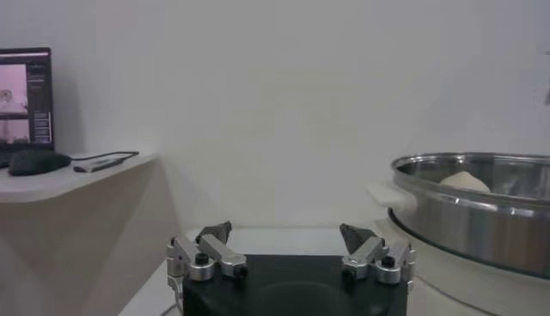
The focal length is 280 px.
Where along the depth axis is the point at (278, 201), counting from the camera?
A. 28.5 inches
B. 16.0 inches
A
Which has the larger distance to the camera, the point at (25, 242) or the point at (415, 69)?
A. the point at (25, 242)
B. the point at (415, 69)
A
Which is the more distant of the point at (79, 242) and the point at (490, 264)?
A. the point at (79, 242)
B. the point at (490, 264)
A
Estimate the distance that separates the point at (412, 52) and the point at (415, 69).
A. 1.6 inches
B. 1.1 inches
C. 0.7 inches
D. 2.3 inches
A
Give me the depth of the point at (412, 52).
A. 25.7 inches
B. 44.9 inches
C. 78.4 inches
A
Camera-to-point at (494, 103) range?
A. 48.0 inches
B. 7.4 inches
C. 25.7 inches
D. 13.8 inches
C
